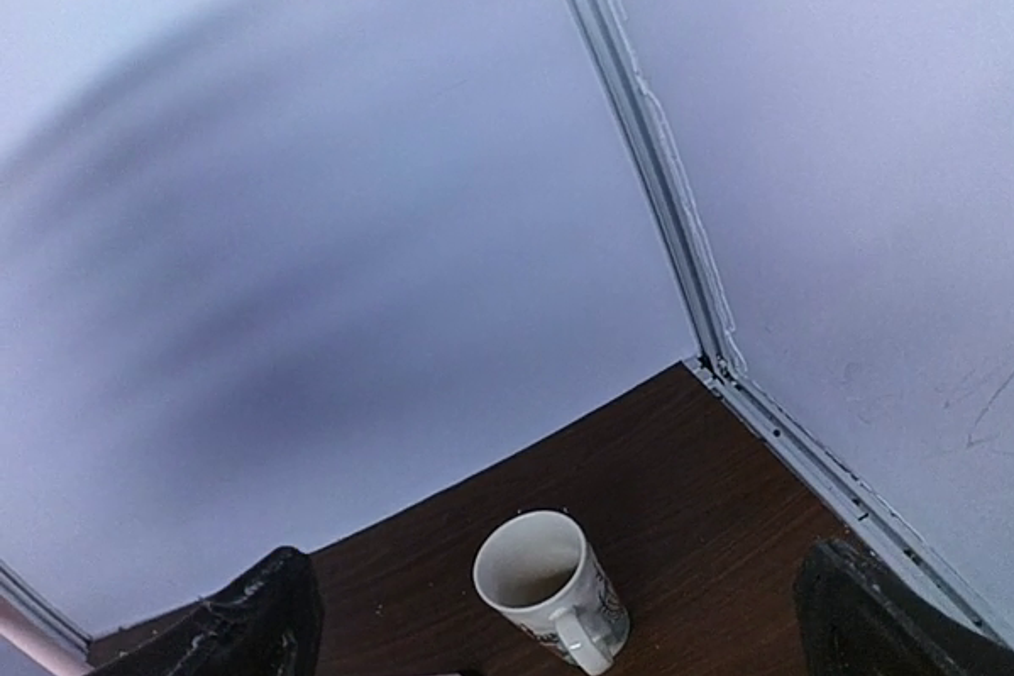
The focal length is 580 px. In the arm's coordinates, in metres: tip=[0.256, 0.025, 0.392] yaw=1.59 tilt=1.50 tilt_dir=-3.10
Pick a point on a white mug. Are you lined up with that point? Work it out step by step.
White mug: pixel (539, 575)
Where the gripper would land, going straight down: below the picture
Gap right in the picture ≈ -0.140 m
Gap up in the picture ≈ 0.215 m
Picture right, in the arm's axes = (cos(yaw), sin(yaw)) = (cos(1.59), sin(1.59)) = (-0.019, 1.000)
Picture up, in the arm's axes = (-sin(yaw), cos(yaw)) = (-1.000, -0.019)
Move = gap right × picture right + gap up × picture up = -0.140 × (-0.019, 1.000) + 0.215 × (-1.000, -0.019) = (-0.212, -0.144) m
New position = tip + move = (0.256, 0.025) + (-0.212, -0.144) = (0.044, -0.119) m
Length of the move = √((-0.212)² + (-0.144)²) = 0.256 m
Lined up (within 0.02 m)? 0.256 ≥ 0.02, so no
